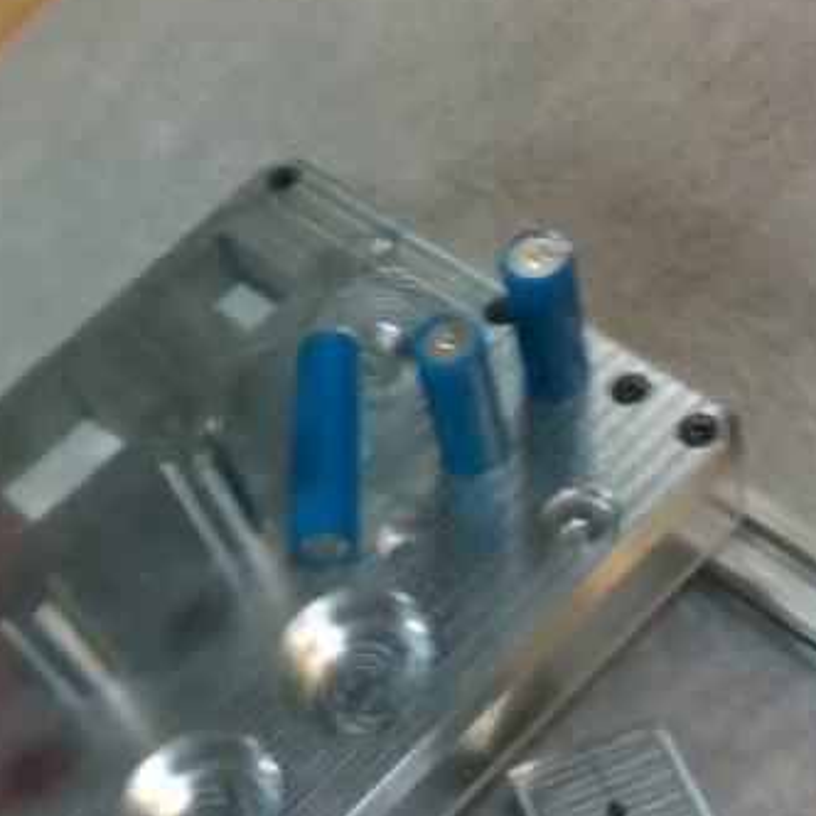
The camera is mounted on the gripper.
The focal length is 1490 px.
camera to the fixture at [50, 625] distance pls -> 0.361 meters.
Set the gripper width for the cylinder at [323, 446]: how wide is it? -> 0.017 meters.
